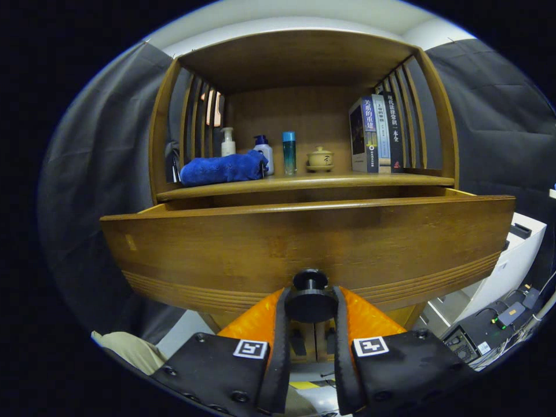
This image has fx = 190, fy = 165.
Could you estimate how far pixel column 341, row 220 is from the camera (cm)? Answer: 11.9 centimetres
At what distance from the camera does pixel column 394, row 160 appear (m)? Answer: 0.396 metres
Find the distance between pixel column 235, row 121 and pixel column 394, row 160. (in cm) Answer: 52.3 centimetres
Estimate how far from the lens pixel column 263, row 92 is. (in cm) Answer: 55.0 centimetres
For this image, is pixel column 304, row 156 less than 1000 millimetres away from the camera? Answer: yes
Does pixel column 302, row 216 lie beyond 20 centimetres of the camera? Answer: no
